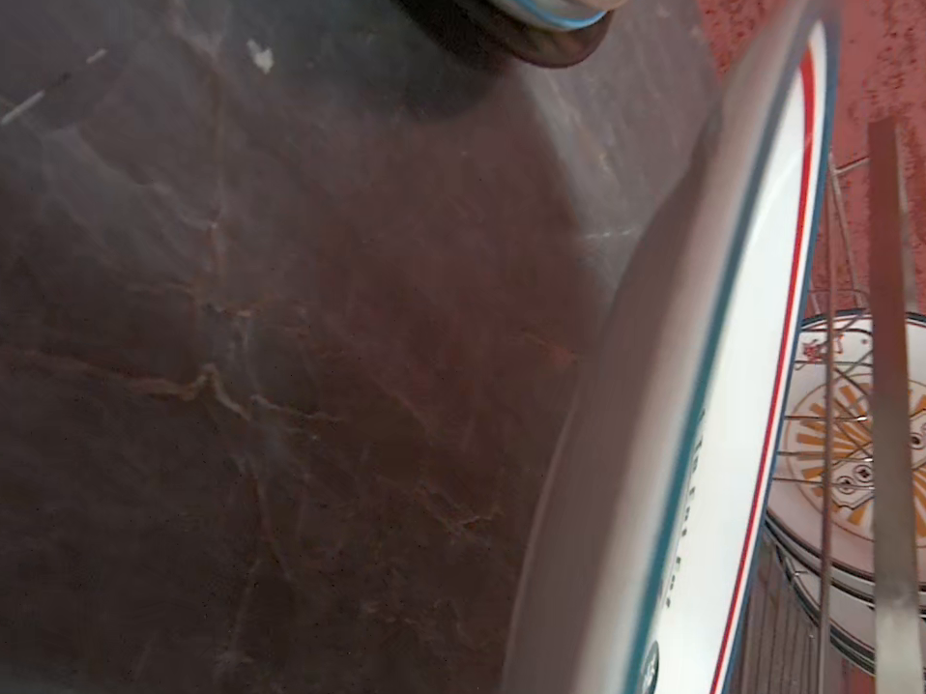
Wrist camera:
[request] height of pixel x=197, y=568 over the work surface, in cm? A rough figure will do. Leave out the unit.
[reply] 0
